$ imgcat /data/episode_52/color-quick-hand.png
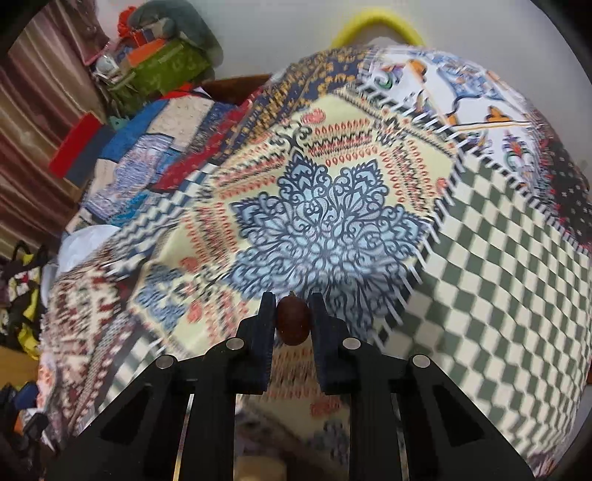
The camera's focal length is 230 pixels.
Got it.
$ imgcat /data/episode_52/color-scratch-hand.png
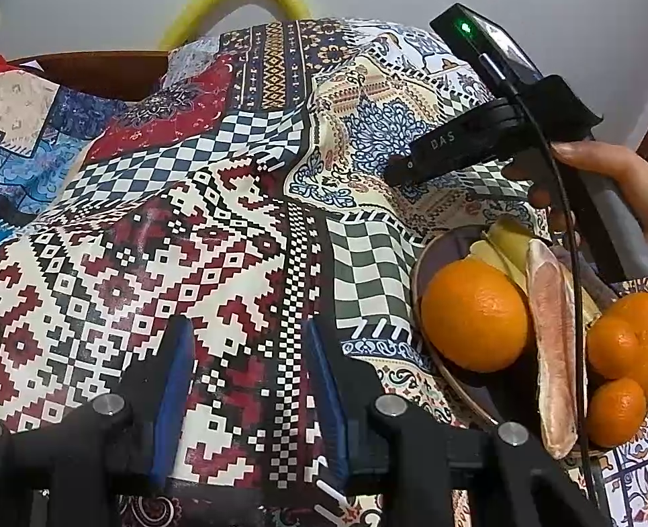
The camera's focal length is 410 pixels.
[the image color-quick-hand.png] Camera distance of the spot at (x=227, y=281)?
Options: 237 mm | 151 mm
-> 151 mm
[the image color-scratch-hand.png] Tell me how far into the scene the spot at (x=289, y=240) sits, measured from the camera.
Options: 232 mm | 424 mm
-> 232 mm
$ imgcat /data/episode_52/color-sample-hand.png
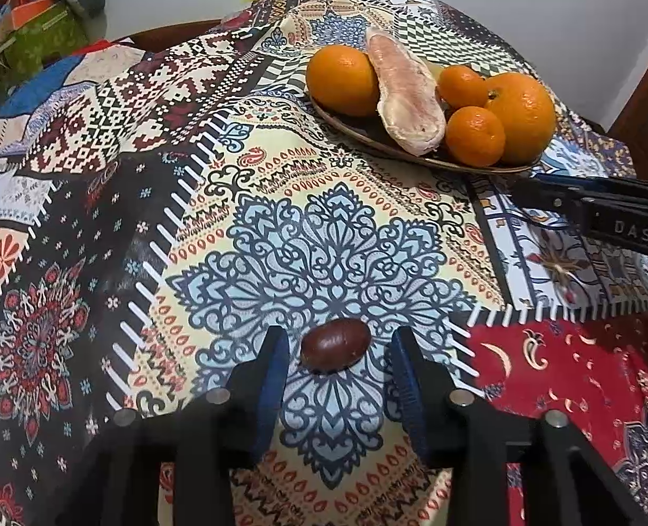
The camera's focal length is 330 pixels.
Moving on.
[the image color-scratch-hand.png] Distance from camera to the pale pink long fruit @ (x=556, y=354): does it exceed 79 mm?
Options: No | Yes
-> Yes
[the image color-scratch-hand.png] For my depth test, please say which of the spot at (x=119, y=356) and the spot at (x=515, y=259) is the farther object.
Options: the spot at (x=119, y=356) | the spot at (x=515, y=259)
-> the spot at (x=515, y=259)
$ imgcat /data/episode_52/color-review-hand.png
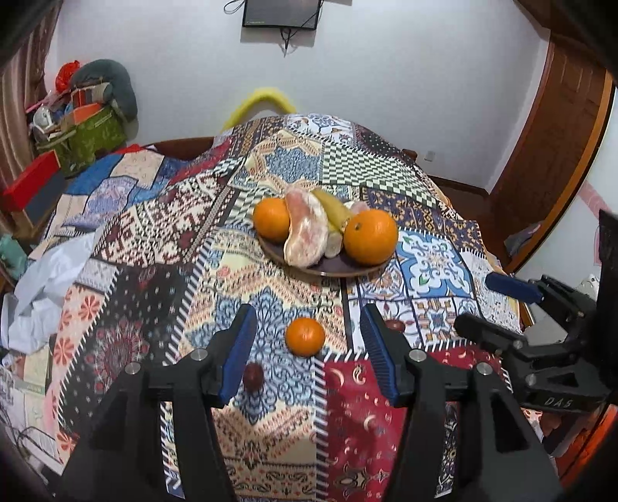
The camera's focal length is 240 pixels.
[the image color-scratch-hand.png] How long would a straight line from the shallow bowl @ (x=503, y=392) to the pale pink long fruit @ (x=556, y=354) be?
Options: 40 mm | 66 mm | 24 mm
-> 40 mm
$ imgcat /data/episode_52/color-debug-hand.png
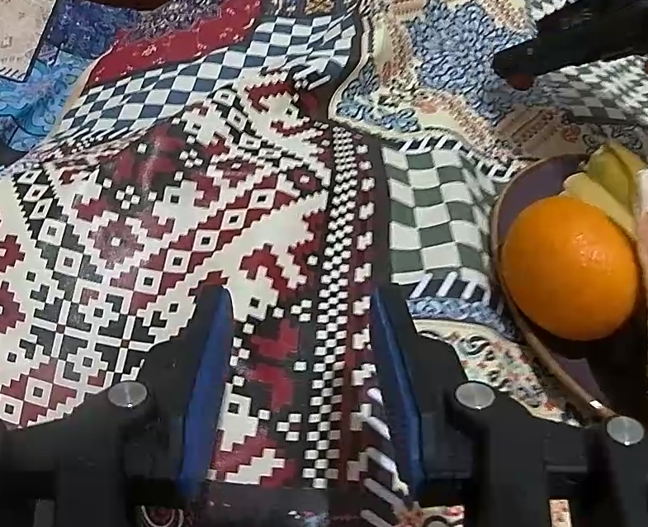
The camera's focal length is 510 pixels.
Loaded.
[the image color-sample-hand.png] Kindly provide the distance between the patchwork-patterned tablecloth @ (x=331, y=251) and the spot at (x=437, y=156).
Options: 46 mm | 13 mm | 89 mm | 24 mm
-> 89 mm
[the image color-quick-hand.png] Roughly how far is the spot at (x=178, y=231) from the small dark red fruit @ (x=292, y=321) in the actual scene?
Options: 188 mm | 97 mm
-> 97 mm
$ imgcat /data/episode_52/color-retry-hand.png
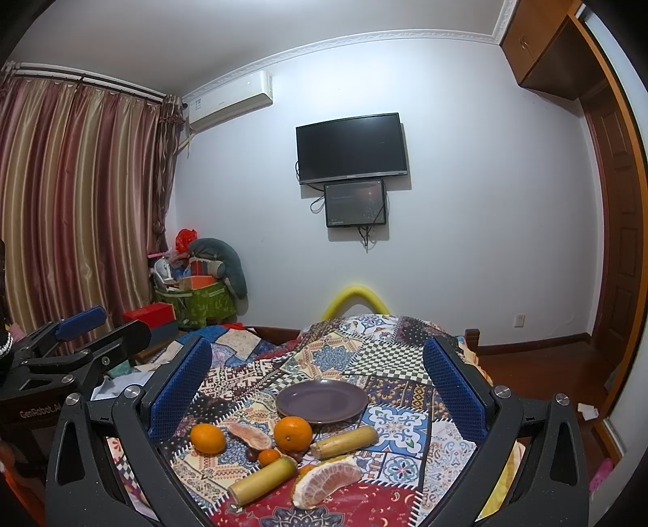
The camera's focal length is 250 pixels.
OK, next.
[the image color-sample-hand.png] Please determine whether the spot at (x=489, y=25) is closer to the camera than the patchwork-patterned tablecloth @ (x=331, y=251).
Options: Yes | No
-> No
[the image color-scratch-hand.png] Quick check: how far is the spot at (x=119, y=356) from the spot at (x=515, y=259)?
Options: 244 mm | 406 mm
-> 244 mm
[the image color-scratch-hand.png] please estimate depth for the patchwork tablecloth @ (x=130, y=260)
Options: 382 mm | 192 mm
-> 192 mm
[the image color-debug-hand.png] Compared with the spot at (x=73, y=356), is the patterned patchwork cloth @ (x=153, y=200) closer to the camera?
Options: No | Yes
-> No
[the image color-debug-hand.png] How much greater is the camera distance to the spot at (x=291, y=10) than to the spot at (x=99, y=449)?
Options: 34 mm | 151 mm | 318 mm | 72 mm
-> 318 mm
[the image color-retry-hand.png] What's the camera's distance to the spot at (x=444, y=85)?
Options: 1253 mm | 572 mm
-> 1253 mm
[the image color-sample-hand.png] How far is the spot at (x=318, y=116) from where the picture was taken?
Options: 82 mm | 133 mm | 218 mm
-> 218 mm
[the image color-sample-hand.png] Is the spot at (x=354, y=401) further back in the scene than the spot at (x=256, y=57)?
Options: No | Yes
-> No
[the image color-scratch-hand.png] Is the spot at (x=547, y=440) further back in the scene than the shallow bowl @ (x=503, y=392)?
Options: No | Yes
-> No
